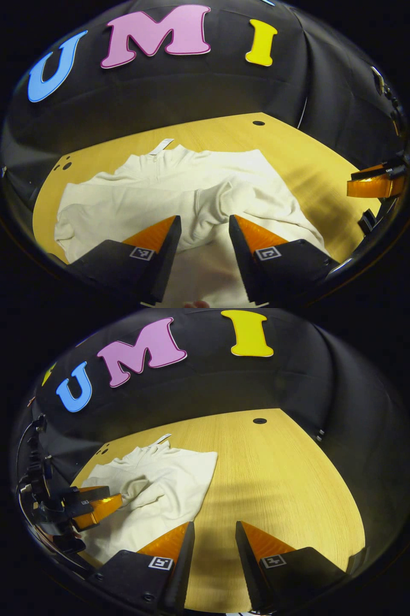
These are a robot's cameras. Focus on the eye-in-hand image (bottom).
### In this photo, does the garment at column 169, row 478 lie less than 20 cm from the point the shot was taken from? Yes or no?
No.

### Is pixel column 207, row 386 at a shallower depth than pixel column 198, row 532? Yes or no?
No.

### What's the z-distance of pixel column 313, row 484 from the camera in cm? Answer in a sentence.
That's 22.7 cm.

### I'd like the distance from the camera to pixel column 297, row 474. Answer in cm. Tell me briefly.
Close to 26.1 cm.

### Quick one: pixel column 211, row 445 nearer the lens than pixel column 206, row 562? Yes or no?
No.

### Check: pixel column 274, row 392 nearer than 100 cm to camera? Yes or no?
Yes.

